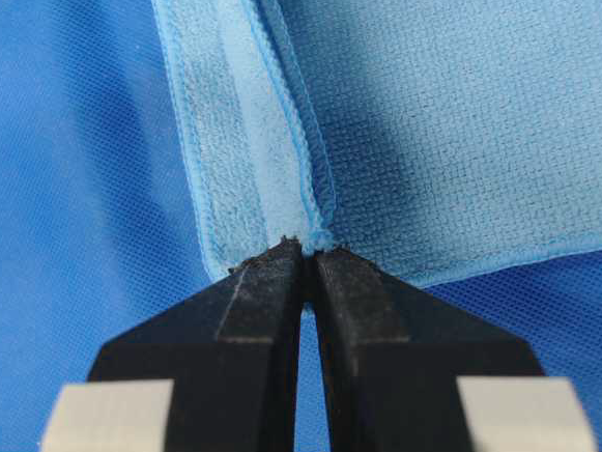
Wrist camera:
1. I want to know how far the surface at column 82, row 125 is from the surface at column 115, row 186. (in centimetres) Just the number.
2.1
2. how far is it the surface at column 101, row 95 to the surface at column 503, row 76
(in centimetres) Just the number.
11.4
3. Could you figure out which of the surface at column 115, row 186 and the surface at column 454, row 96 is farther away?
surface at column 115, row 186
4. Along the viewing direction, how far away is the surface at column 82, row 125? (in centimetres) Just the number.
20.2
